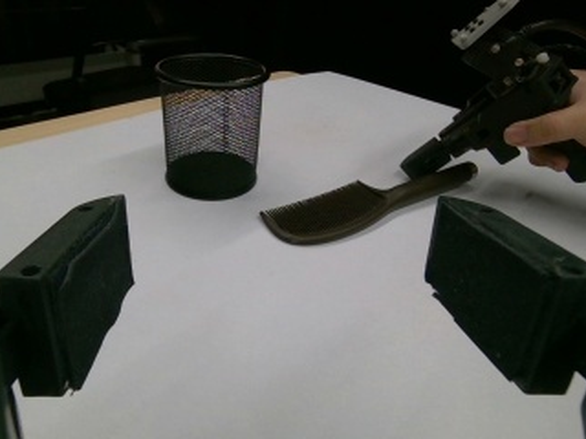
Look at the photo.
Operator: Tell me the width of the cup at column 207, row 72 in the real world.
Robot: roughly 7.6 cm
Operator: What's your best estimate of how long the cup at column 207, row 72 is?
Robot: roughly 12.8 cm
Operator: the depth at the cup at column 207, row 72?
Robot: roughly 34.4 cm
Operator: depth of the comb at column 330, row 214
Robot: roughly 32.2 cm
